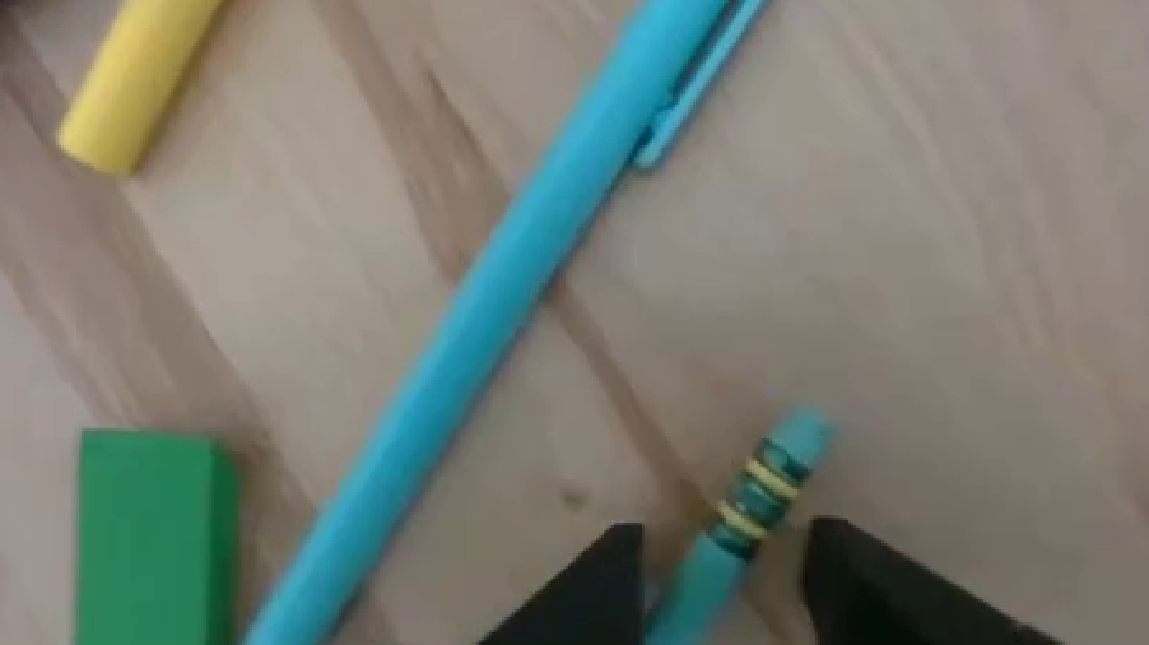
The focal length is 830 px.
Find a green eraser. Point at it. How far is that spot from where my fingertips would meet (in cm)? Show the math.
Where the fingertips would meet: pixel (729, 550), depth ≈ 10.9 cm
Green eraser: pixel (154, 475), depth ≈ 10.7 cm
Forward = object depth − fingertip depth = 10.7 − 10.9 = -0.2 cm
Right of the fingertips ≈ -7.5 cm
Down from the fingertips ≈ -1.0 cm
Distance = √(forward² + right² + down²) = √((-0.2)² + (-7.5)² + (-1.0)²) = 7.6 cm
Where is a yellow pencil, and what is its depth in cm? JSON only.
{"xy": [166, 52], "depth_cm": 10.5}
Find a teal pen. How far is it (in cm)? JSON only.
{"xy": [635, 105], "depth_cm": 10.1}
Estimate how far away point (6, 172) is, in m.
0.110
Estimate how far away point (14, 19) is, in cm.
10.9
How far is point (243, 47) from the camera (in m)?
0.107
